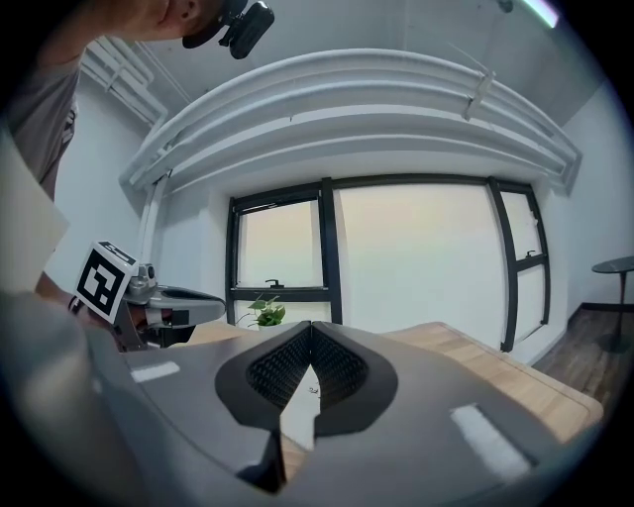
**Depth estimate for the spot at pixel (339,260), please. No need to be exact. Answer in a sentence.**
The distance between the lens and the spot at pixel (339,260) is 110 centimetres.

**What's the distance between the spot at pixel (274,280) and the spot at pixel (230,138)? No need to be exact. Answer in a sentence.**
The distance separating the spot at pixel (274,280) and the spot at pixel (230,138) is roughly 110 centimetres.

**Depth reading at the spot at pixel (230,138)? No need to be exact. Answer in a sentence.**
Relative to the camera, the spot at pixel (230,138) sits at a depth of 80 centimetres.

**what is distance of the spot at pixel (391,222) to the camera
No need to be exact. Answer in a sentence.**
Relative to the camera, the spot at pixel (391,222) sits at a depth of 105 centimetres.

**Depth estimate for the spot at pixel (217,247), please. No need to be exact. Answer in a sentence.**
The distance from the camera to the spot at pixel (217,247) is 111 centimetres.

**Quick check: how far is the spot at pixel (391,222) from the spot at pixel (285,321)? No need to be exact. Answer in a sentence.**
From the spot at pixel (391,222) to the spot at pixel (285,321) it is 111 centimetres.

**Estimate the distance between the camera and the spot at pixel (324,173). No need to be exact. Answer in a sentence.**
The camera sees the spot at pixel (324,173) at a depth of 105 centimetres.

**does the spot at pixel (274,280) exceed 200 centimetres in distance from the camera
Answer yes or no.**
no

